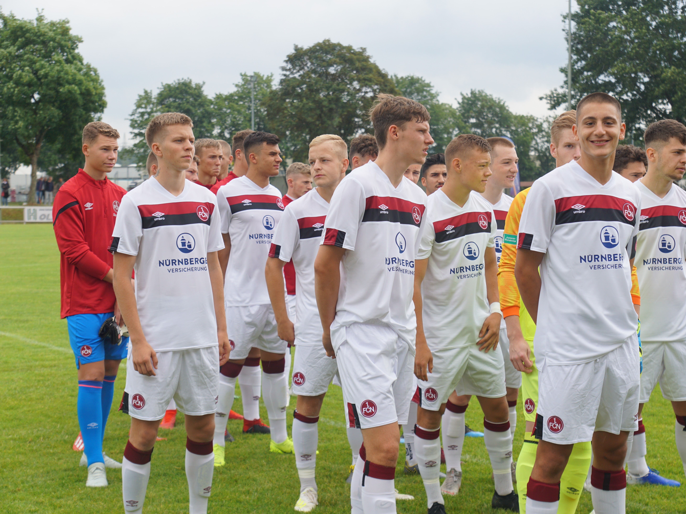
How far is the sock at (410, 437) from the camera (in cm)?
765.0
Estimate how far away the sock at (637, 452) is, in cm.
740.0
